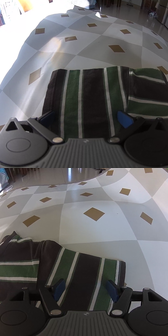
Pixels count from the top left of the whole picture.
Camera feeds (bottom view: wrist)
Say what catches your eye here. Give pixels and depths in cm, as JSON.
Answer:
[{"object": "folded-in sleeve panel", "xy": [85, 272], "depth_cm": 17.4}]

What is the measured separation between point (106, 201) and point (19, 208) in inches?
13.38

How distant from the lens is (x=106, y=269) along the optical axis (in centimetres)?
17.6

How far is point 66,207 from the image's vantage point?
283 millimetres

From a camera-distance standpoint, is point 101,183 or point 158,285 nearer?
point 158,285

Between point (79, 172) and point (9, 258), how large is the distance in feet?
7.448

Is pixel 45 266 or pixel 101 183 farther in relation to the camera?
pixel 101 183

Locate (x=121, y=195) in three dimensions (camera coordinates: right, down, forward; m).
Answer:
(0.158, -0.243, 0.374)

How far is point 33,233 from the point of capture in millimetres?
220

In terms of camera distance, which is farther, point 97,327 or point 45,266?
point 45,266

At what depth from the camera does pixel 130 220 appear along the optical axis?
25.7cm

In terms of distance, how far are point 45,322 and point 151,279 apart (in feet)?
0.640

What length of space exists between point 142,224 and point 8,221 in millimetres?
440

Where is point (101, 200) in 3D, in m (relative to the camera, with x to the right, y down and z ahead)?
(0.059, -0.174, 0.320)

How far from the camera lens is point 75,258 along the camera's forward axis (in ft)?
0.615

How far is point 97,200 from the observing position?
33.6cm

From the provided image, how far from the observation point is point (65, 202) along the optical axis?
1.119ft

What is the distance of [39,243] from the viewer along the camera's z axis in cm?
19.2
